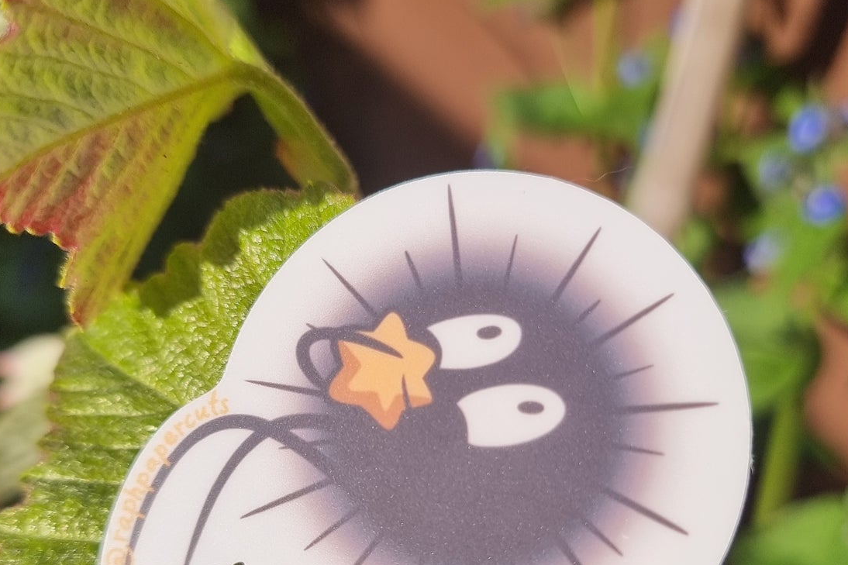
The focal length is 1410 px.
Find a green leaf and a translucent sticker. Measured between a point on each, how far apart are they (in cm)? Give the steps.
Green leaf: pixel (83, 486), depth: about 12.7 cm
Translucent sticker: pixel (454, 449), depth: about 11.8 cm
Difference in the image plane: about 3.3 cm
Depth difference = 12.7 - 11.8 = 0.9 cm
Straight-line distance = sqrt(difference in the image plane^2 + depth difference^2) = sqrt(3.3^2 + 0.9^2) = 3.4 cm
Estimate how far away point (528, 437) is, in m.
0.12
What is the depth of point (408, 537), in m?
0.12
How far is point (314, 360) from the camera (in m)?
0.12
